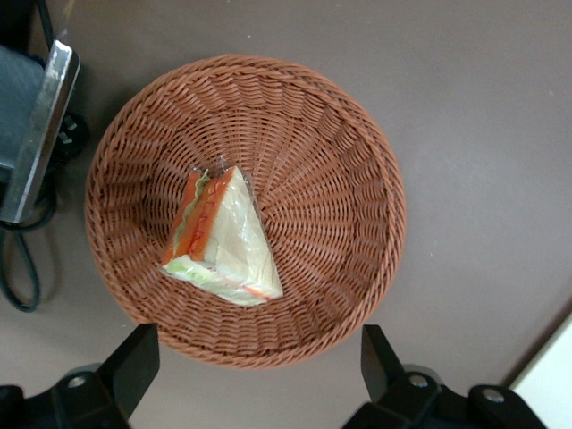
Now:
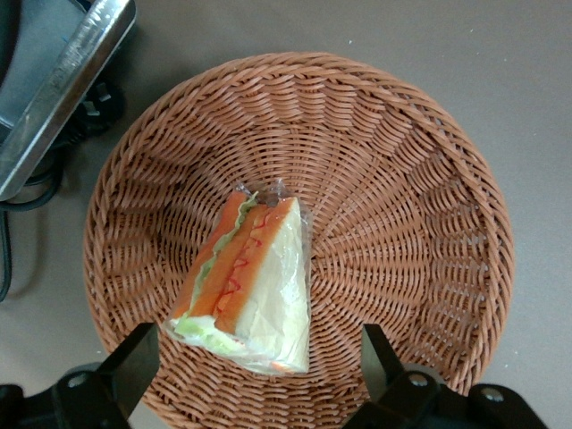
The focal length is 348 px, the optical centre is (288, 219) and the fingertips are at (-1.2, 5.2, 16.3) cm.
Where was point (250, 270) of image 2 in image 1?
[209, 221]
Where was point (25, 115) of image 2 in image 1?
[20, 157]
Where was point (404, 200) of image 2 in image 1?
[319, 148]
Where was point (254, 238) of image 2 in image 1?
[209, 201]
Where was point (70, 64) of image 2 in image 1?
[42, 110]
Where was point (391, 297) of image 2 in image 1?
[330, 223]
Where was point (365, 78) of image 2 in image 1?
[260, 65]
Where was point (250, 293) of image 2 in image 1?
[210, 234]
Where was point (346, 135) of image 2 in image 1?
[264, 110]
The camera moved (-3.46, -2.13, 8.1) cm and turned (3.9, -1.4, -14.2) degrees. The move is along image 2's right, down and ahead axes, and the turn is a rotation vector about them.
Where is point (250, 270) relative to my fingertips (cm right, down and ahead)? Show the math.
Same point in image 1: (209, 221)
Lens distortion: small
Without the rotation = (209, 221) rotated by (-3.9, 1.4, 14.2) degrees = (217, 226)
Parallax in y = 226 - 270 = -44 px
Pixels from centre = 226 - 219 = 7 px
Depth = (focal length × move down - pixels from centre × move ahead) / parallax = (348 × (-2.13) - 7 × 8.1) / (-44) = (-741.24 - 56.7) / (-44) = -797.94 / (-44) = 18.1 cm
Right of the camera = (x - centre x) × depth / focal length = (250 - 288) × 18.1 / 348 = -2.0 cm
Down from the camera = (y - centre y) × depth / focal length = (270 - 219) × 18.1 / 348 = 2.7 cm
Offset = (right, down, depth) - fingertips = (-2.0, 2.7, 18.1) - (-1.2, 5.2, 16.3) = (-0.8, -2.5, 1.8) cm
Is that point where the fingertips would close? no
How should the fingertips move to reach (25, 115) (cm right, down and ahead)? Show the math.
Same point in image 1: (20, 157)
Lens distortion: small
Without the rotation = (20, 157) rotated by (-3.9, 1.4, 14.2) degrees = (57, 121)
Parallax in x = 57 - 25 = 32 px
Pixels from centre = 57 - 288 = -231 px
Depth = (focal length × move right - pixels from centre × move ahead) / parallax = (348 × (-3.46) - (-231) × 8.1) / 32 = (-1204.08 - (-1871.1)) / 32 = 667.02 / 32 = 20.8 cm
Right of the camera = (x - centre x) × depth / focal length = (25 - 288) × 20.8 / 348 = -15.7 cm
Down from the camera = (y - centre y) × depth / focal length = (115 - 219) × 20.8 / 348 = -6.2 cm
Offset = (right, down, depth) - fingertips = (-15.7, -6.2, 20.8) - (-1.2, 5.2, 16.3) = (-14.5, -11.4, 4.5) cm
Is that point where the fingertips would close? no
